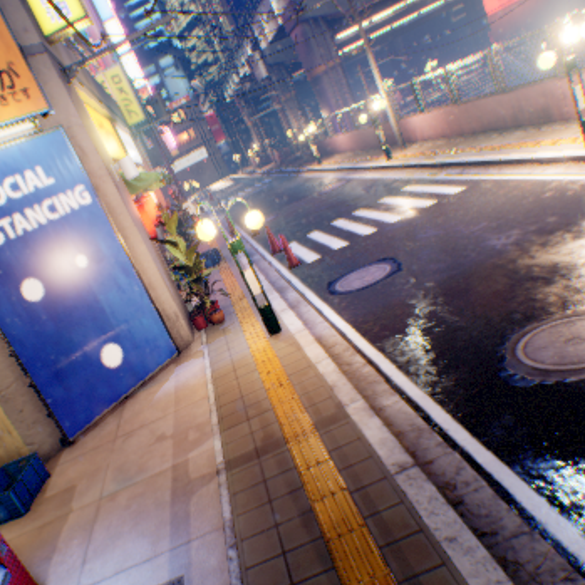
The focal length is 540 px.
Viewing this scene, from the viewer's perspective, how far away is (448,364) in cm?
633

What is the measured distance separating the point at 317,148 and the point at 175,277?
2743 centimetres

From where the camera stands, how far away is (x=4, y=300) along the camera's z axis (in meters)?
7.27

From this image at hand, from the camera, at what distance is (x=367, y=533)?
4.02m

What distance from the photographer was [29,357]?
742cm

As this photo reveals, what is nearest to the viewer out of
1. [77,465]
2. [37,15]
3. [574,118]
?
[77,465]

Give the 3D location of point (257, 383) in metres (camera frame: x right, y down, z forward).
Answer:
(-0.52, 1.26, 7.32)

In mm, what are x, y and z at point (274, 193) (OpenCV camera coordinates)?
(-1284, -5566, 31361)

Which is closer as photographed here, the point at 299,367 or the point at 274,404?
the point at 274,404

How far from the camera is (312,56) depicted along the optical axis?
35490 millimetres

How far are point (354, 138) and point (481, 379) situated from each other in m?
25.1

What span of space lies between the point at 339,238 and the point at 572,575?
1121 centimetres

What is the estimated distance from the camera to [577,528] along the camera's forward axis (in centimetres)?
376

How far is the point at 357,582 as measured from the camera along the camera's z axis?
3.63m

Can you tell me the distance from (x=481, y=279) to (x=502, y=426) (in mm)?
3595

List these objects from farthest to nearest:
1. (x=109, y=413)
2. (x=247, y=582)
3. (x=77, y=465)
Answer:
1. (x=109, y=413)
2. (x=77, y=465)
3. (x=247, y=582)

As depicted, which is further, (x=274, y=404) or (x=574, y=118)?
(x=574, y=118)

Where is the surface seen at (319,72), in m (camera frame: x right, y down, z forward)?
(1.36, -13.77, 35.75)

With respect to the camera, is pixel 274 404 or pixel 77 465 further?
pixel 77 465

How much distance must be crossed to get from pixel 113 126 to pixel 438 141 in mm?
11463

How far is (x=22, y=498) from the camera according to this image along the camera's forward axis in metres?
6.32

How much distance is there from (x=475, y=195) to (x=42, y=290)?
9.34 m

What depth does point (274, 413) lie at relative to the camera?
633 centimetres
